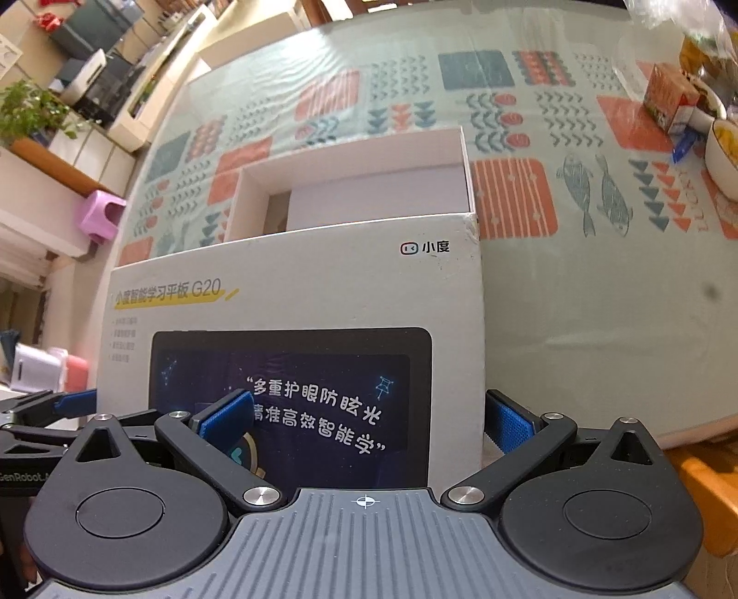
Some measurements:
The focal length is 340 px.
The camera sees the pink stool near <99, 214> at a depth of 66.4 in.
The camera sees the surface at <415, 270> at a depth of 4.8 in.
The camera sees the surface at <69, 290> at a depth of 76.5 in.
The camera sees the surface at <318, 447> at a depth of 4.8 in.
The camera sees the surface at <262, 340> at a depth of 5.4 in.
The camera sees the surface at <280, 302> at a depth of 5.4 in.
